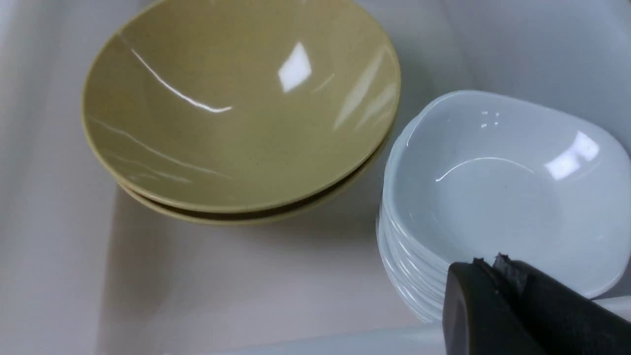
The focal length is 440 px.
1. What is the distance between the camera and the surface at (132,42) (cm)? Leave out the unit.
35.6
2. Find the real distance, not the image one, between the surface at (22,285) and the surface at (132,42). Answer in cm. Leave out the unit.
19.7
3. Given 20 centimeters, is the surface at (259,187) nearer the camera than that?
No
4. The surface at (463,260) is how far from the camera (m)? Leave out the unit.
0.242
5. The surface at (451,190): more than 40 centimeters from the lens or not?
No
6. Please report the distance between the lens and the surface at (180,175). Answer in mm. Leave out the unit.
338
